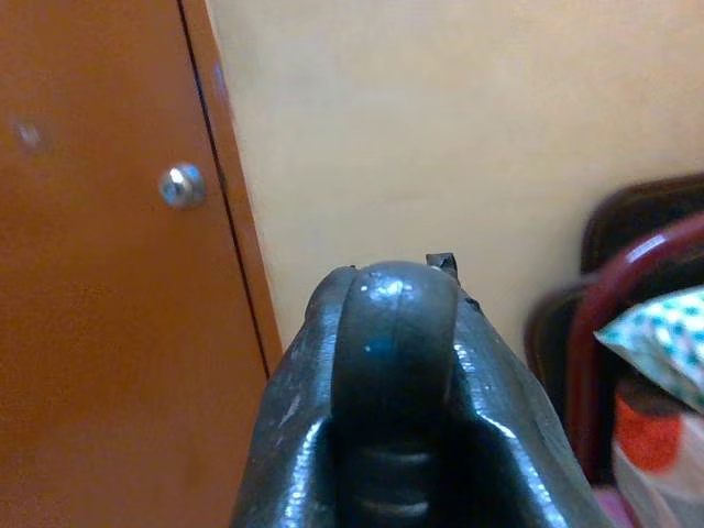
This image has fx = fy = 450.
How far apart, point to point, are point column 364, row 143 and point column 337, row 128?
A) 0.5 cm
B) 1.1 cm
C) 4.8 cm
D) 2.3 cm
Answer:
C
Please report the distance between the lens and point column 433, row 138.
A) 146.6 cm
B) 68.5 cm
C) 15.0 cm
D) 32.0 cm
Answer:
B
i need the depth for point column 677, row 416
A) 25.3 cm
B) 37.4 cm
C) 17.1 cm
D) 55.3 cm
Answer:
D
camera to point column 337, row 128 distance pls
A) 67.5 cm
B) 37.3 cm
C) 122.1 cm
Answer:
A
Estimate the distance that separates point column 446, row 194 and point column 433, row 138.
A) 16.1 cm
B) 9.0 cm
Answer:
B
